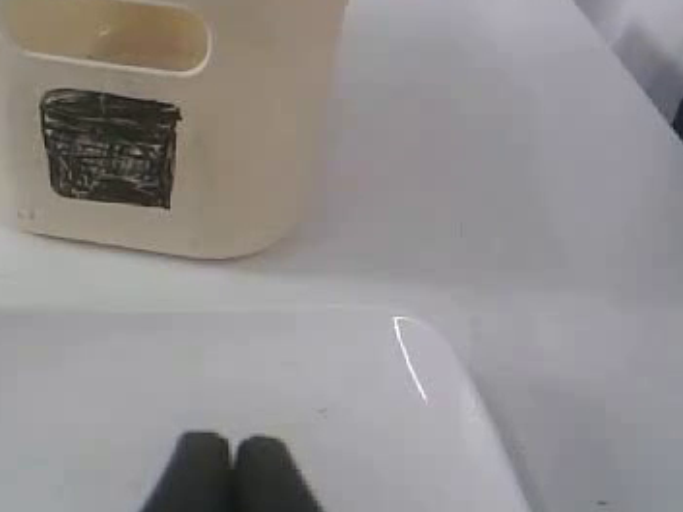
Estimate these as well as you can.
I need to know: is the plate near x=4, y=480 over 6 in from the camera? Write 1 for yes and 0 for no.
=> 1
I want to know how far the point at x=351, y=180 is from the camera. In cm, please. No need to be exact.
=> 50 cm.
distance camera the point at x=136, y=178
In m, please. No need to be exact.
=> 0.39 m.
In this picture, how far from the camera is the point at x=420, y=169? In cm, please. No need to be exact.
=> 51 cm.
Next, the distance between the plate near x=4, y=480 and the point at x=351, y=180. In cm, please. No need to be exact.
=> 25 cm.
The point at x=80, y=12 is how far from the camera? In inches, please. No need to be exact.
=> 21 in.
